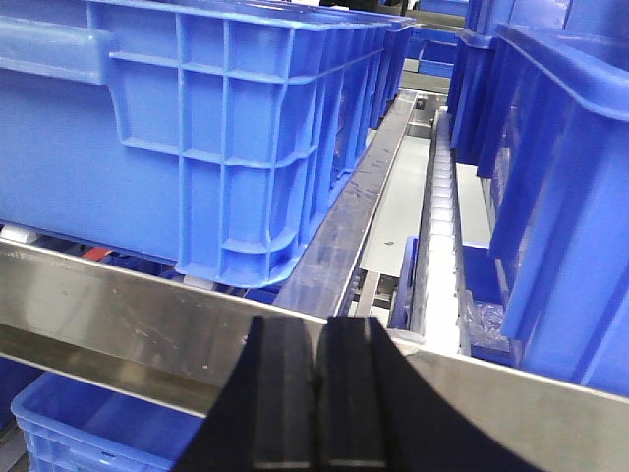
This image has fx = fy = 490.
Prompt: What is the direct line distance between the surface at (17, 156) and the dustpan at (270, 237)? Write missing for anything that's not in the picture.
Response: missing

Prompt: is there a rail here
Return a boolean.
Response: true

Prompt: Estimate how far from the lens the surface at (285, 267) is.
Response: 32.9 cm

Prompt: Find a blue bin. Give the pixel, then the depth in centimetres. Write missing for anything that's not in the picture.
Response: (217, 128), 26.4 cm

